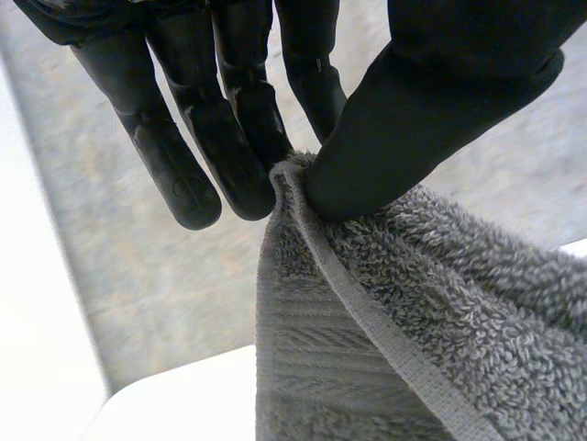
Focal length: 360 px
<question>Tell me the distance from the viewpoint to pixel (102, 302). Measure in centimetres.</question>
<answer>60.6</answer>
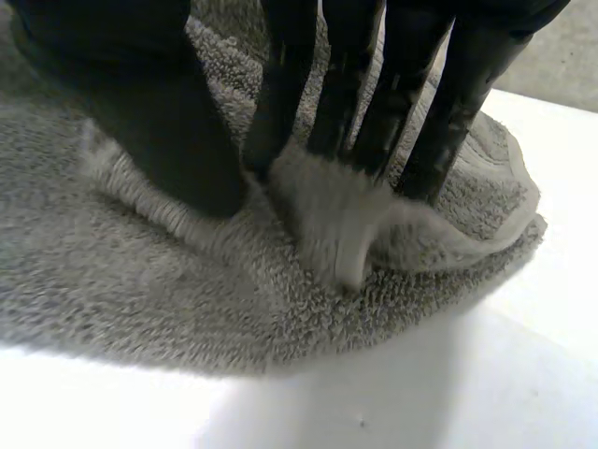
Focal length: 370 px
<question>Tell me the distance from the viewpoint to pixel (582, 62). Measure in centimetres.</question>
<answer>50.9</answer>
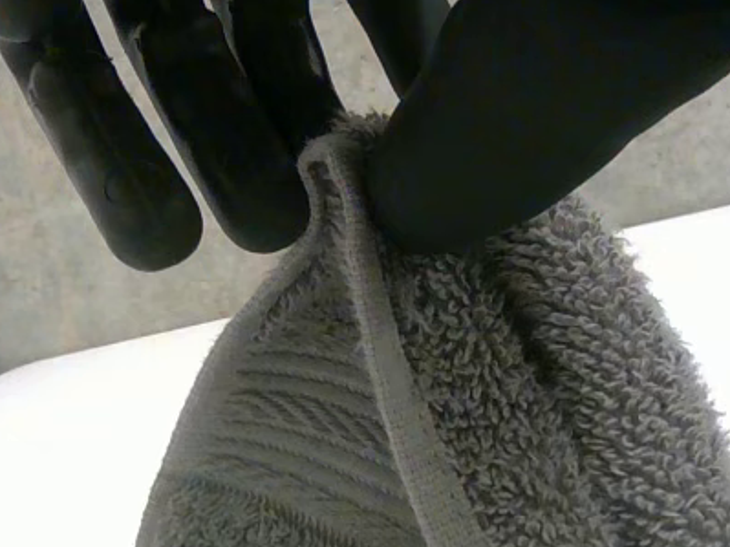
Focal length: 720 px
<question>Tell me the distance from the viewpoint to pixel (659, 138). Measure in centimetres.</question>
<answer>70.5</answer>
